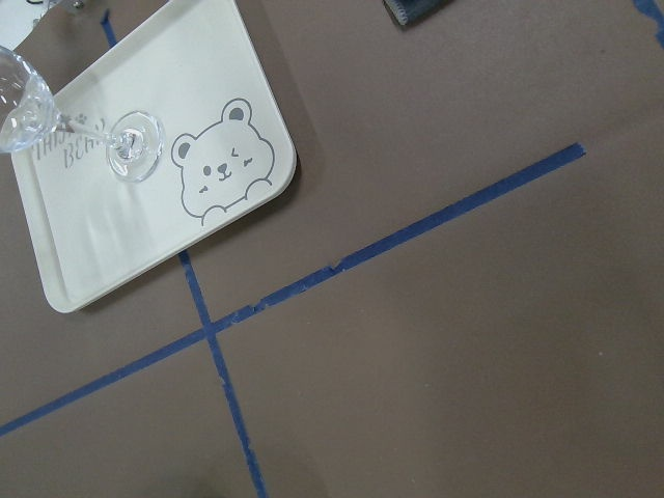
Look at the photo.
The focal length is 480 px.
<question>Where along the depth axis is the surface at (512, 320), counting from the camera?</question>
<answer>About 32.5 centimeters.</answer>
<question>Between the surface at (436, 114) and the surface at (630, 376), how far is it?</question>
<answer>About 21.6 centimeters.</answer>
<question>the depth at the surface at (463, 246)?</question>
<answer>About 34.1 centimeters.</answer>
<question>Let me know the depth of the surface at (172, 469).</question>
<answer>About 42.7 centimeters.</answer>
